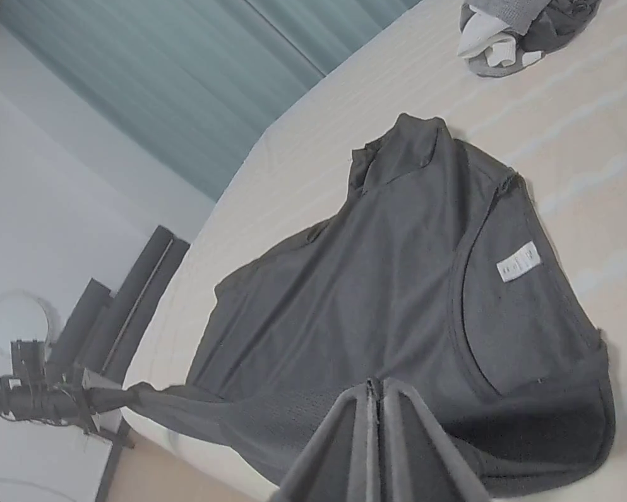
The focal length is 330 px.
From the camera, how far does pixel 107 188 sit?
2.349 meters

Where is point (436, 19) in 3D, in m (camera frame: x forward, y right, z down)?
(0.711, 0.317, -0.626)

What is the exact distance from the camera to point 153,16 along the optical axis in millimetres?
1600

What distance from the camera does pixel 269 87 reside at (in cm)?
182.0

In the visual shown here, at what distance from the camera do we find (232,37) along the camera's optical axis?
1623mm

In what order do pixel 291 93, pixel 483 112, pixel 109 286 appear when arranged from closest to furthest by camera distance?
pixel 483 112
pixel 291 93
pixel 109 286

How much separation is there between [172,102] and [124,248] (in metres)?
1.150

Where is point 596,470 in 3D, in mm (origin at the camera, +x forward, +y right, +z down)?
(105, 129, 111)

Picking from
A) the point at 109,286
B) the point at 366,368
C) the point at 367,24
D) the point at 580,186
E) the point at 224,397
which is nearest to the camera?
the point at 580,186

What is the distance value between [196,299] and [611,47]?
0.925 metres

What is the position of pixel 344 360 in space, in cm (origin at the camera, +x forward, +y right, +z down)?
(29.0, 2.6, 9.9)

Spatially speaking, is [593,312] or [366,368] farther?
[366,368]

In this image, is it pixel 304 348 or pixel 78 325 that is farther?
pixel 78 325

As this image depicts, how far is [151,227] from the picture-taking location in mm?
2520

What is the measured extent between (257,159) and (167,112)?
4.299 ft

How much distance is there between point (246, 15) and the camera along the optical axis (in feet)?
4.921

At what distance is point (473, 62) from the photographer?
1.204 feet

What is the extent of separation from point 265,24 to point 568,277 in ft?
6.124

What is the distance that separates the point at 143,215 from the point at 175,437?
2342mm

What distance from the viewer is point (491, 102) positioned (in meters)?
0.330

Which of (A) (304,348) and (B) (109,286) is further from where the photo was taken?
(B) (109,286)

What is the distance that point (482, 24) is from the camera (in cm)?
31.2

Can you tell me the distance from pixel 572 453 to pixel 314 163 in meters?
0.688
